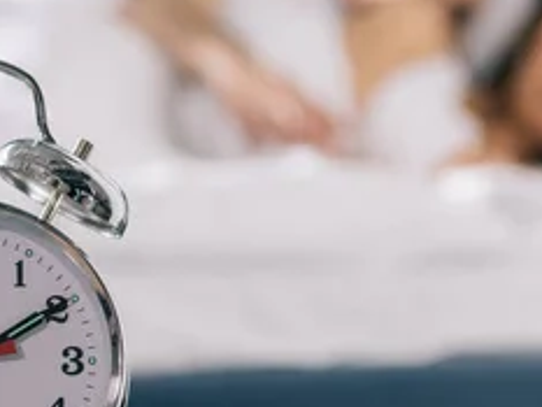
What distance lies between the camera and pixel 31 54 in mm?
2397

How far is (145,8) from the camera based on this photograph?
252 cm

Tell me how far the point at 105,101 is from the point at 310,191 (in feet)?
2.17

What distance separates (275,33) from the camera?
8.14ft

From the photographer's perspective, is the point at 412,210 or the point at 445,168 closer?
the point at 412,210

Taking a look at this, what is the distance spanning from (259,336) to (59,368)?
31.2 inches

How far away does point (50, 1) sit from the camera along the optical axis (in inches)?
101

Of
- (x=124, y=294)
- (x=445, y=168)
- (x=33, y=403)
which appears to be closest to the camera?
(x=33, y=403)

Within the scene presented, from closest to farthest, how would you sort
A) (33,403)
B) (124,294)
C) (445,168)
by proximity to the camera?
1. (33,403)
2. (124,294)
3. (445,168)

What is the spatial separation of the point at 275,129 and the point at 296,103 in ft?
0.15

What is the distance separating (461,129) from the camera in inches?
92.0

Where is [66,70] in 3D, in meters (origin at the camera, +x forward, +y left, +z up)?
(2.40, 0.25, 0.16)

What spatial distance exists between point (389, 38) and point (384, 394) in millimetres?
839

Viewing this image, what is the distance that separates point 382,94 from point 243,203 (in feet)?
2.26

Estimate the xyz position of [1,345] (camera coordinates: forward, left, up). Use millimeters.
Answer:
(898, 125, -66)

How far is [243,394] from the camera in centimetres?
163

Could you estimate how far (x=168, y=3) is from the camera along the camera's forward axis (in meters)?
2.52

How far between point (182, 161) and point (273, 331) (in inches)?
26.5

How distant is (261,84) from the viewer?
95.7 inches

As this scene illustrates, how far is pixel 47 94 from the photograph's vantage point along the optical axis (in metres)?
2.37

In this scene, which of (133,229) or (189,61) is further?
(189,61)

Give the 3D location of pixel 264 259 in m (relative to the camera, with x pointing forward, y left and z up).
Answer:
(1.75, 0.01, -0.05)

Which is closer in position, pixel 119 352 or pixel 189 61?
pixel 119 352
